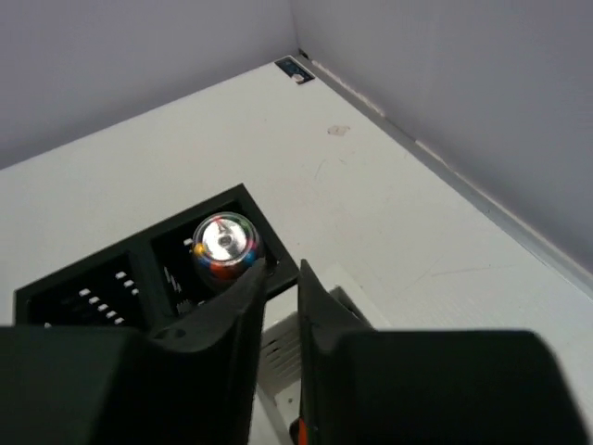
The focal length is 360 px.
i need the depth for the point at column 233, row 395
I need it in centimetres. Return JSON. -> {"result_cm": 9.2}
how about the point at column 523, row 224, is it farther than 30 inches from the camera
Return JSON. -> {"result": false}
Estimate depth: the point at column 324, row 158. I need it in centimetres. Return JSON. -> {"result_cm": 50.3}
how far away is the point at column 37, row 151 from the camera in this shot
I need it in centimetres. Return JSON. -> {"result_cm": 65.4}
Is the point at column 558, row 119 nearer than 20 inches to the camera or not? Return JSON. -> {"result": true}
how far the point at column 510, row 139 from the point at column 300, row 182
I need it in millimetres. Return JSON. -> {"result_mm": 244}
